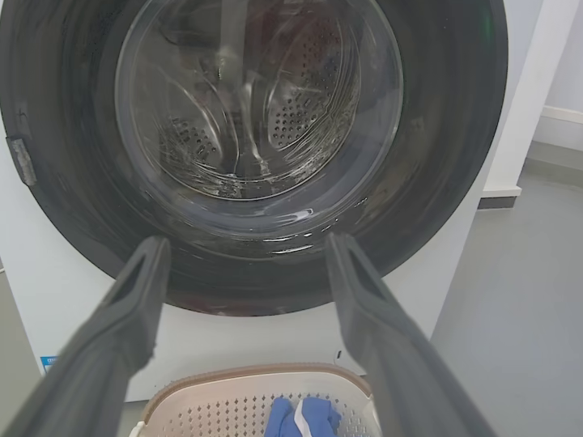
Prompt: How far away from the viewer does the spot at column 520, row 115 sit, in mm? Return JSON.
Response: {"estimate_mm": 1206}

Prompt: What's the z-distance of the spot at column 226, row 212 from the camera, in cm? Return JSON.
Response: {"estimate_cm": 50.6}

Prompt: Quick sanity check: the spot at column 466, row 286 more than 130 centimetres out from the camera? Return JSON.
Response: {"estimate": false}

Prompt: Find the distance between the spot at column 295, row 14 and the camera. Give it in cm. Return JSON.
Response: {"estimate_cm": 40.2}

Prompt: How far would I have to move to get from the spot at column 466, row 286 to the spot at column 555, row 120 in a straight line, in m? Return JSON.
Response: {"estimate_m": 1.150}

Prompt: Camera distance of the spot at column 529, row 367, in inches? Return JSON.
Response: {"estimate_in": 30.4}

